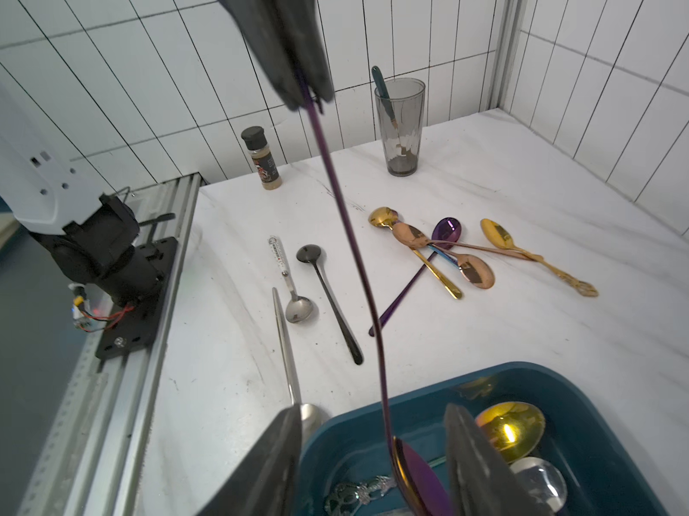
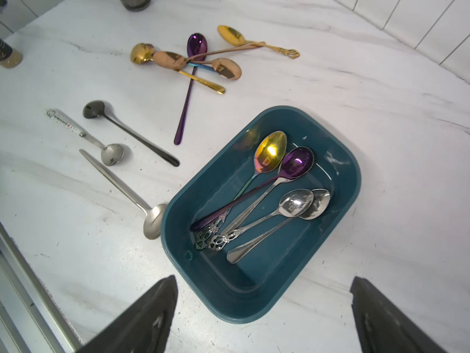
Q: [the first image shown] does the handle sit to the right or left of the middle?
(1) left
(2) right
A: (2)
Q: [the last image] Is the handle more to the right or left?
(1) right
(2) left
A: (2)
